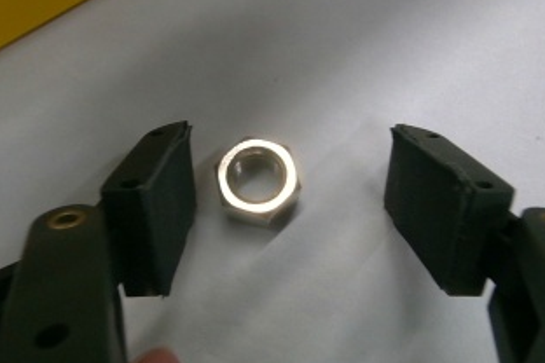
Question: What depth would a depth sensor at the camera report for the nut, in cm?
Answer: Approximately 10.0 centimeters.

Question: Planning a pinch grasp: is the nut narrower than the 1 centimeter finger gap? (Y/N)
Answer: N

